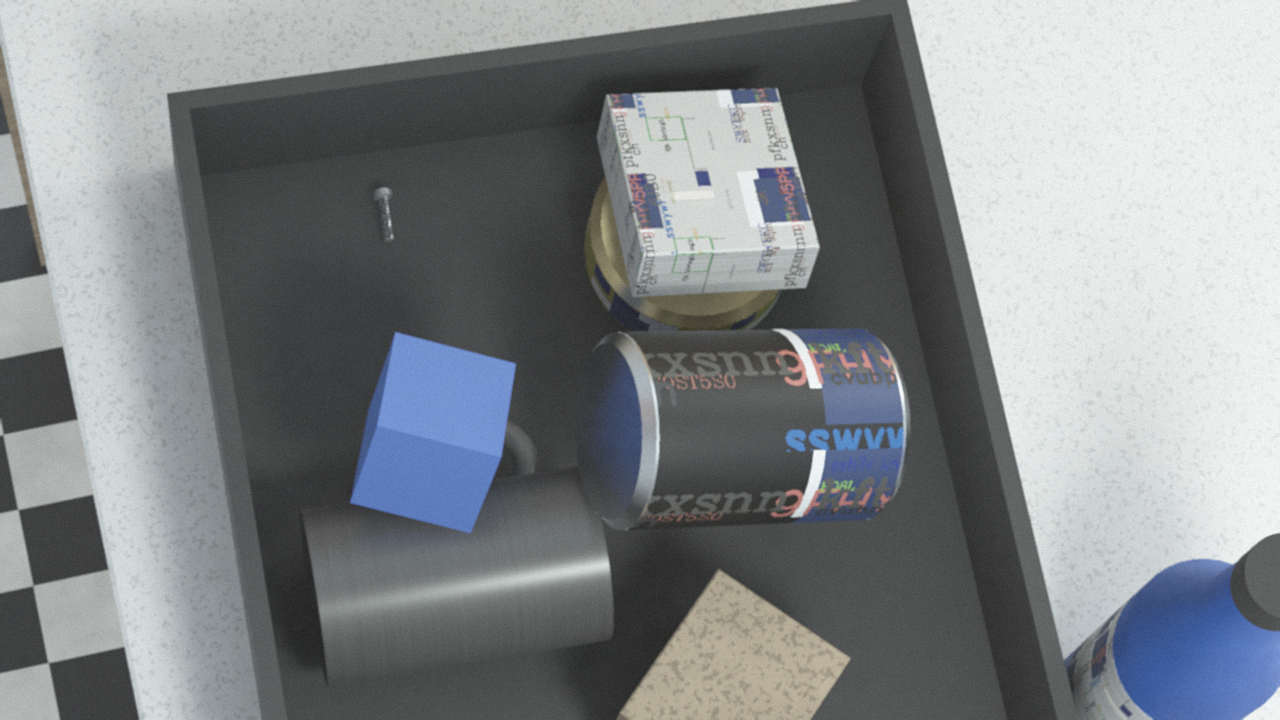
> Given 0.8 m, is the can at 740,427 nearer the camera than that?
no
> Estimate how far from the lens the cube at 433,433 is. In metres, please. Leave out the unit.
1.12
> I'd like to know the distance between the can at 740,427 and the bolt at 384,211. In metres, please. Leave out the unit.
0.22
